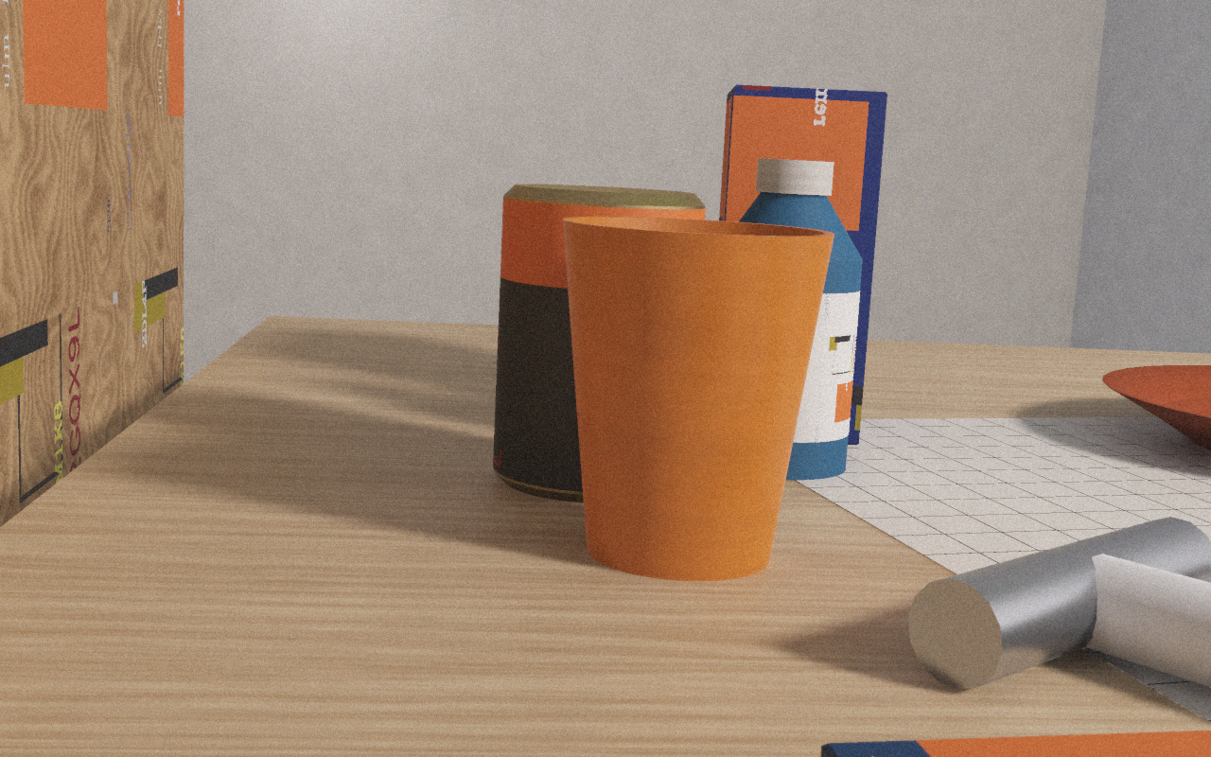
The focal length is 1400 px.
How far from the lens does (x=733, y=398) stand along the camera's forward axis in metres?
0.399

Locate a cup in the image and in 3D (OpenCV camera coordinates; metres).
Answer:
[689, 385], at (0.024, 0.002, 0.396)

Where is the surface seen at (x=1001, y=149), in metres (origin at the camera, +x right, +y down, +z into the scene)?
(1.156, -0.670, 4.085)

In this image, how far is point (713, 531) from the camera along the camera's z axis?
1.345 feet

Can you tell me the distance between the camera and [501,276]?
1.668ft

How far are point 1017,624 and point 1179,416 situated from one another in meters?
0.327

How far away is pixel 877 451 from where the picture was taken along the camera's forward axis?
0.610 m

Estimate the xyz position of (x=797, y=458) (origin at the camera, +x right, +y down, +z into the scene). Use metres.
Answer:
(0.075, 0.031, 0.547)

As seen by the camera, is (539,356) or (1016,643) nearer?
(1016,643)

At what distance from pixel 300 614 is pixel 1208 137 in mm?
3854

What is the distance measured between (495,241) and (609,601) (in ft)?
10.676

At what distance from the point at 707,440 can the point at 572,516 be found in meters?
0.093

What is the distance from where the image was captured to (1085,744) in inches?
9.24

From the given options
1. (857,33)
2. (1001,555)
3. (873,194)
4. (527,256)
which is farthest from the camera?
(857,33)

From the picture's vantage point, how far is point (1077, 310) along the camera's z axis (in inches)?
167.62

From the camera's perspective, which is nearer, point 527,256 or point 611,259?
point 611,259

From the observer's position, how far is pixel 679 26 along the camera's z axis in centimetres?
367.9

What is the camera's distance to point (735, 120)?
0.601m
